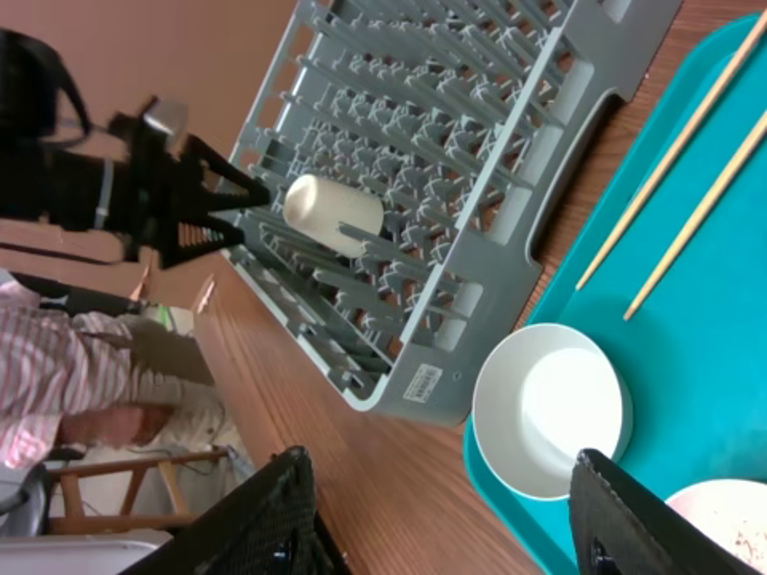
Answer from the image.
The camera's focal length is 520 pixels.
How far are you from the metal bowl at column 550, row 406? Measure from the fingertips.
approximately 32.6 centimetres
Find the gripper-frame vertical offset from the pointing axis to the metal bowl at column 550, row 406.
down by 18.3 centimetres
